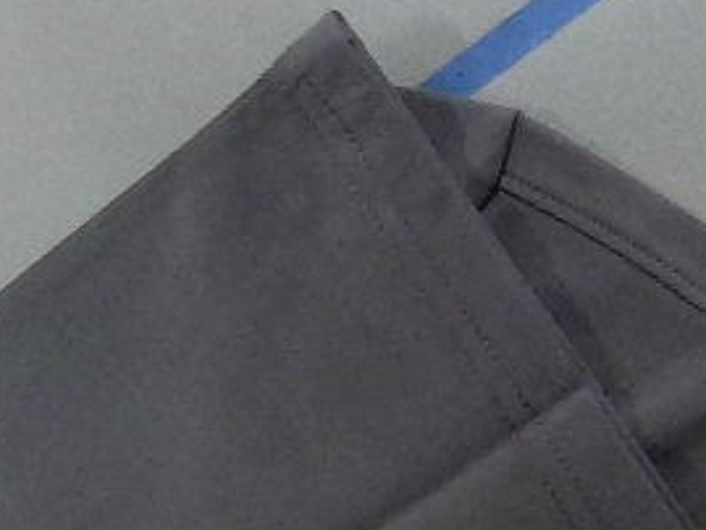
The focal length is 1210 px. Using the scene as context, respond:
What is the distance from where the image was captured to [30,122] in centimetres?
33.5

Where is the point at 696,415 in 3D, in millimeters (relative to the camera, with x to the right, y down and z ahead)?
(75, 33, 257)

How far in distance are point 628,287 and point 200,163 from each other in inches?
4.38

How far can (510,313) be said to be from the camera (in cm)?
27.5

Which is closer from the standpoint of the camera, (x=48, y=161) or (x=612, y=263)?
(x=612, y=263)

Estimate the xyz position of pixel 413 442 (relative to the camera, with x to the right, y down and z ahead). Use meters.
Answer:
(0.014, 0.041, 0.281)

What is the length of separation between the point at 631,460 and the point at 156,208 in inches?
5.28

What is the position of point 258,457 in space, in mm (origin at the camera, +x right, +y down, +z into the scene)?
(-23, 47, 296)

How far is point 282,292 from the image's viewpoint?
0.977 ft

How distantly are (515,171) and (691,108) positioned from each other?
0.138 ft

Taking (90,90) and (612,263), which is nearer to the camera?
(612,263)

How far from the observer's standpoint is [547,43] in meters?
0.282

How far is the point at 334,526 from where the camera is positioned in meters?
0.287

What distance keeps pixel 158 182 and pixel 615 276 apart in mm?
118

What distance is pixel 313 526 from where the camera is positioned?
0.289 metres

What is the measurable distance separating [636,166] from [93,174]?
0.142 meters

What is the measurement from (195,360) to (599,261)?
10.3cm

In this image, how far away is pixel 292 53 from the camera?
0.977 feet

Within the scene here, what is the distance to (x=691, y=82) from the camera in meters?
0.268

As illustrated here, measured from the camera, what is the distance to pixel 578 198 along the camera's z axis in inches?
10.77
